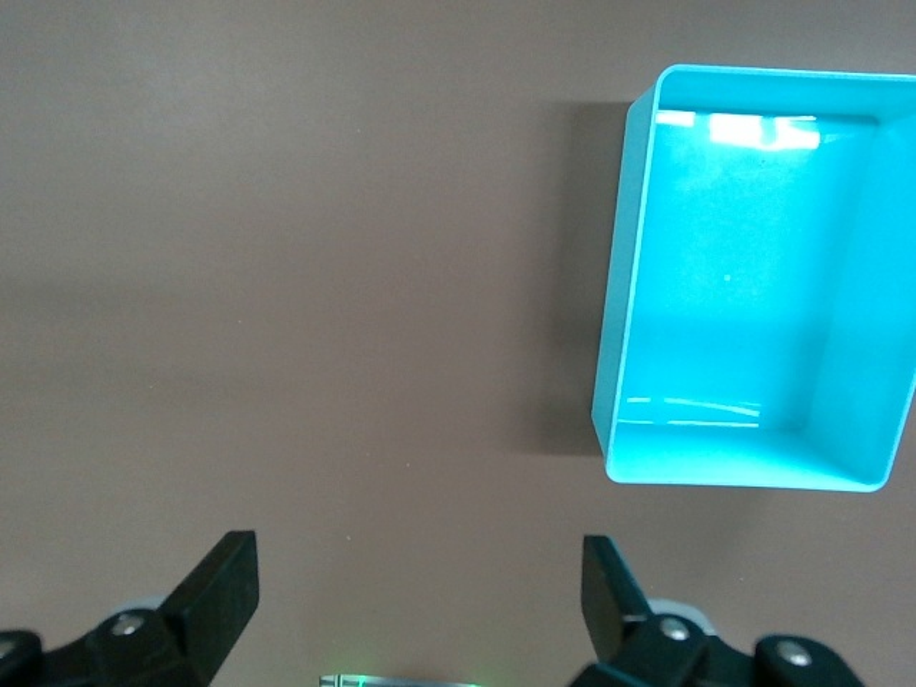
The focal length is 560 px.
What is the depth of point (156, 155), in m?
0.485
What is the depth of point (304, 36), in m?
0.459
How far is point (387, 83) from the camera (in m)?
0.469
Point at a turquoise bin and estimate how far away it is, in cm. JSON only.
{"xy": [759, 354], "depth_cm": 52.9}
